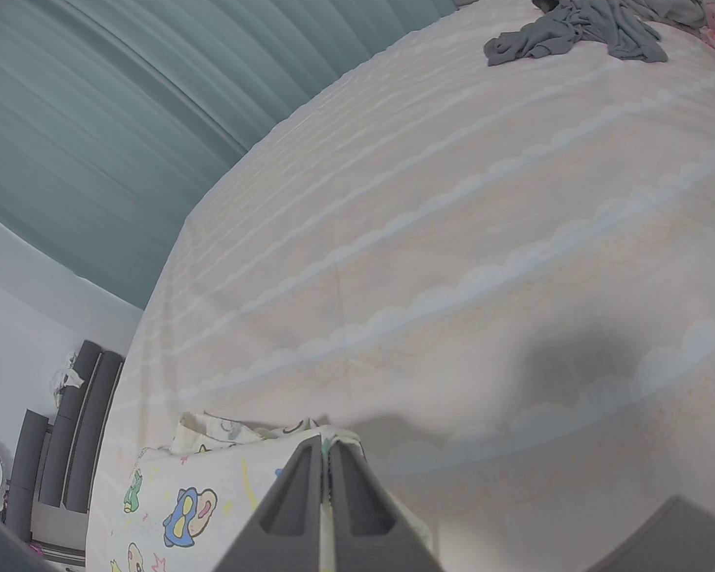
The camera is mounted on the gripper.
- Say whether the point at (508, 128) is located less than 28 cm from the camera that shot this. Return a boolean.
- true
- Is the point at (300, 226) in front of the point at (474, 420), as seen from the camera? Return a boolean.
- false
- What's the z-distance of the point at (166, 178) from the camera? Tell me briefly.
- About 112.0 cm from the camera.
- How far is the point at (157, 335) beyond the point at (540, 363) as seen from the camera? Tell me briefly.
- It's 29.0 cm deeper.
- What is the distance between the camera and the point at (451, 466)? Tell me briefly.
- Maybe 9.1 cm.
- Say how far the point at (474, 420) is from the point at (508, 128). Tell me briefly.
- Estimated: 22.3 cm.
